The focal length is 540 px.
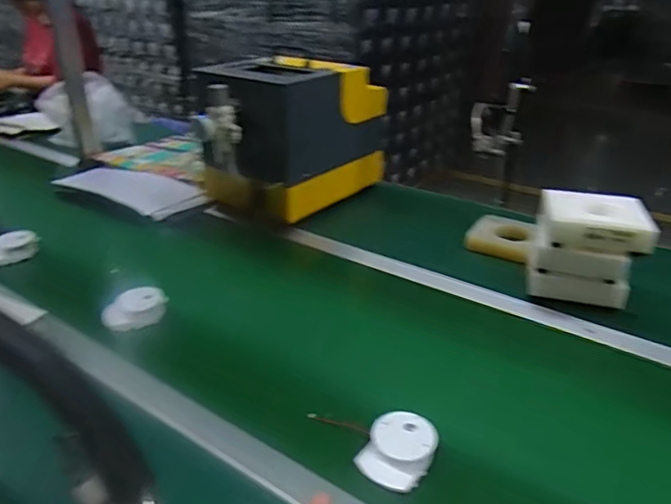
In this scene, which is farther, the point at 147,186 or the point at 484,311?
the point at 147,186

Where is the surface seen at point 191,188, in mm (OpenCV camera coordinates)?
(-301, -133, 1135)

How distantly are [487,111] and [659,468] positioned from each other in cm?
66.7

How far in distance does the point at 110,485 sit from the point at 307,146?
2.458 ft

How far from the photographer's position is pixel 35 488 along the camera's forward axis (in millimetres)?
669

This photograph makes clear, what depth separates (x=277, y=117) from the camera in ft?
3.169

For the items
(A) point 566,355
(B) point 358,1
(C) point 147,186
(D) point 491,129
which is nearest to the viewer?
(A) point 566,355

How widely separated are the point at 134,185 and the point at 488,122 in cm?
74.3

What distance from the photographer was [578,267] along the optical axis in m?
0.801

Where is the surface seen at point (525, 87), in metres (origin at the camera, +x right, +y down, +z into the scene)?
(0.338, -0.292, 0.962)

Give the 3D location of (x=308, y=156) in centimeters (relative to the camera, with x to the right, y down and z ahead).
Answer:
(-5.2, -18.2, 103.2)

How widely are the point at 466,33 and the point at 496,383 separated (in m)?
2.220

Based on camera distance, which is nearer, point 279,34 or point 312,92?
point 312,92

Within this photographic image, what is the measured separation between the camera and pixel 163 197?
1119mm

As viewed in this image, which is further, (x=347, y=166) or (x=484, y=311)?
(x=347, y=166)

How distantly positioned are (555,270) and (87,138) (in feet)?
3.600

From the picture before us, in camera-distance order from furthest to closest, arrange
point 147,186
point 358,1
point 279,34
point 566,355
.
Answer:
1. point 279,34
2. point 358,1
3. point 147,186
4. point 566,355

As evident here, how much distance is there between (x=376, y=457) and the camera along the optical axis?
55.6 centimetres

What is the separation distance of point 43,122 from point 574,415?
1.609 meters

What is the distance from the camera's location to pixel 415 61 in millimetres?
2604

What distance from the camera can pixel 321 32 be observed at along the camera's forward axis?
90.94 inches

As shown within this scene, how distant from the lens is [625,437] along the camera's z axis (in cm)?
86.5

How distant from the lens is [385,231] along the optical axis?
112.2 cm
